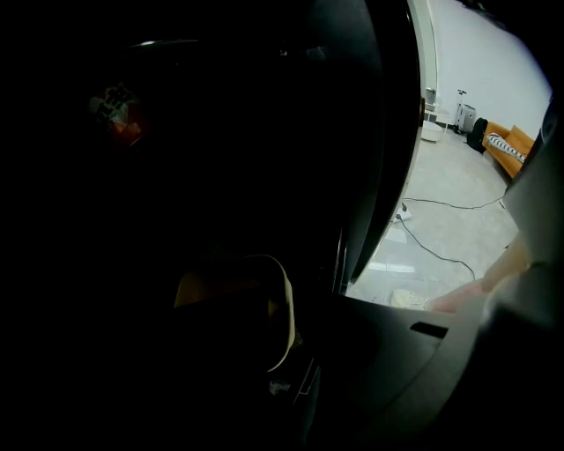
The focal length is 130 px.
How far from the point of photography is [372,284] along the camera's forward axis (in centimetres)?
74.0

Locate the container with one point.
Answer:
(280, 307)

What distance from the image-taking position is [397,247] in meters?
0.797
